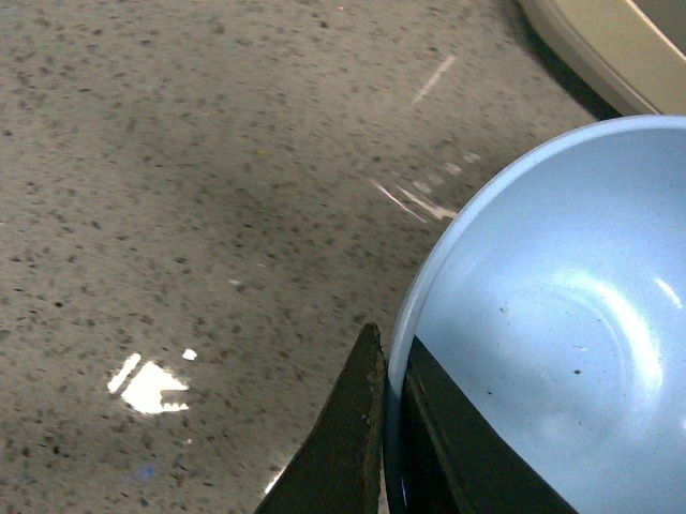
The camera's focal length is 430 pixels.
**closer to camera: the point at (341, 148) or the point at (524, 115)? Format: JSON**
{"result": "point at (341, 148)"}

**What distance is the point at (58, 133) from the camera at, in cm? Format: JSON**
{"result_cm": 12.3}

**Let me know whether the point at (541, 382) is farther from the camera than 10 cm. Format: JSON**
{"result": true}

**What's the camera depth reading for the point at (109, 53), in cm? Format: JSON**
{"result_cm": 12.9}

